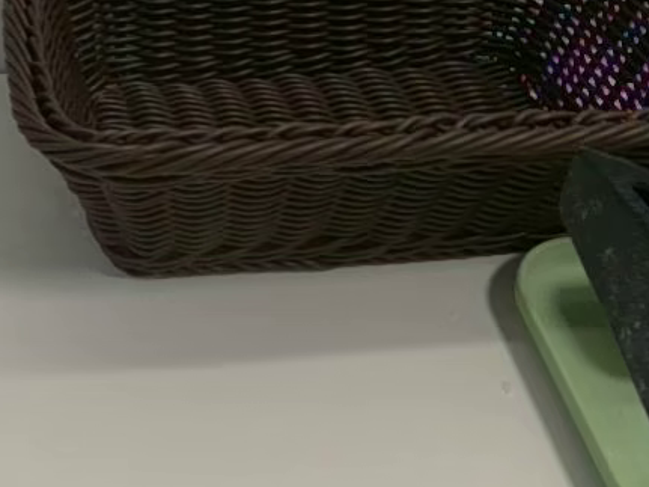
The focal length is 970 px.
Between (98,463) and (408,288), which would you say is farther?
(408,288)

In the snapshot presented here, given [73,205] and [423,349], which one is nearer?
[423,349]

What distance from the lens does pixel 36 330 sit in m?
0.388

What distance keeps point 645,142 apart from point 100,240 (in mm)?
213

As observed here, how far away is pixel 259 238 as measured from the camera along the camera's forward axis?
0.405 meters

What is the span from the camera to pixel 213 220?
38.5 cm

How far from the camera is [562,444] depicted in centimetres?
38.7

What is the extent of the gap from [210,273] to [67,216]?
76mm

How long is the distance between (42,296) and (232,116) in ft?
0.464

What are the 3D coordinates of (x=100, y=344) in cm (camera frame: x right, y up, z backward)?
(-9.2, -4.1, -38.8)

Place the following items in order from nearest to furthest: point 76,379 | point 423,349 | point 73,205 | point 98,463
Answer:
point 98,463 < point 76,379 < point 423,349 < point 73,205

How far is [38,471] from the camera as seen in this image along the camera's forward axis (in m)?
0.342

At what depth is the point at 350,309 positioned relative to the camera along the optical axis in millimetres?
421

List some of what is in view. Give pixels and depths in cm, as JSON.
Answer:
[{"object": "brown basket", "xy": [369, 74], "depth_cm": 52.8}]

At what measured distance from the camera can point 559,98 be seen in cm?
51.4

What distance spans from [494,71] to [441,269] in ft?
0.470

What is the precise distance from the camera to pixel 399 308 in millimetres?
427

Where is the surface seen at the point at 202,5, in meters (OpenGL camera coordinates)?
(-0.063, 0.121, -0.490)
